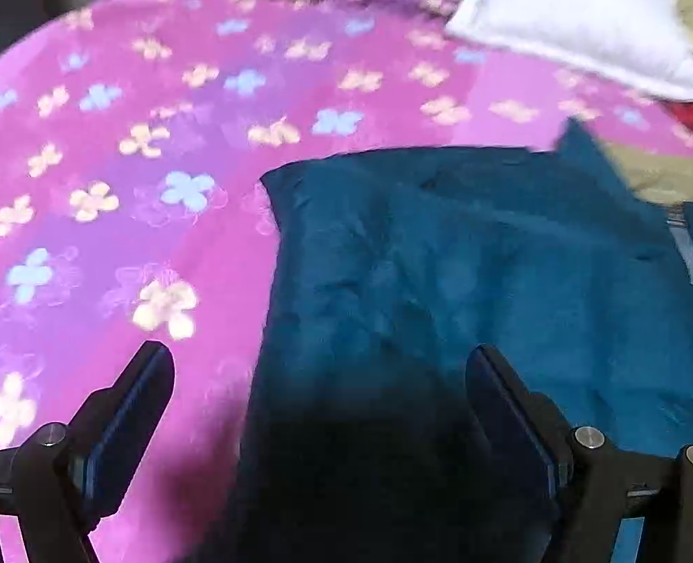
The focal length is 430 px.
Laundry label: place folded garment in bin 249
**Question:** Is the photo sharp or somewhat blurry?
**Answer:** Somewhat blurry

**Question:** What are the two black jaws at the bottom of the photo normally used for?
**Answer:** Gripping and picking up objects

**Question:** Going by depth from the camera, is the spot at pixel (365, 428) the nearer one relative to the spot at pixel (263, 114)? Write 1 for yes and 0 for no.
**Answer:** 1

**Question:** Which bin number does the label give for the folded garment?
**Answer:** The label says the folded garment goes in bin 249.

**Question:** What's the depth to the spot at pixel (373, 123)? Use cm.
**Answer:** 31.9

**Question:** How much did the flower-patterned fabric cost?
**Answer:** The photo doesn't show what the fabric cost, so I can't tell.

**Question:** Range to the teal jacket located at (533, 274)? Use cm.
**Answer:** 18.7

